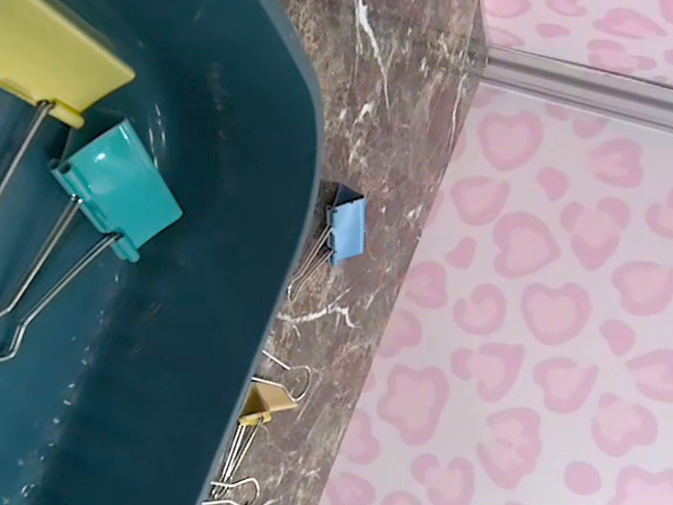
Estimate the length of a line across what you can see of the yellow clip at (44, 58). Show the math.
Physical size ≈ 2.6 cm
Opposite edges: (16, 94), (75, 20)
Apparent size = √((75 − 16)² + (94 − 20)²) = 95 px
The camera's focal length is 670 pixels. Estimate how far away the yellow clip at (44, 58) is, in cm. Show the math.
Distance from the camera = focal length × physical size ÷ apparent size = 670 × 2.6 ÷ 95 = 18.3 cm
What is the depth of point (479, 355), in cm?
77.9
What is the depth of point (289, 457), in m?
0.56
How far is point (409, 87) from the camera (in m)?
0.51
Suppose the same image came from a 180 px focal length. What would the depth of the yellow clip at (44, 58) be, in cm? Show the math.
Distance from the camera = focal length × physical size ÷ apparent size = 180 × 2.6 ÷ 95 = 4.9 cm
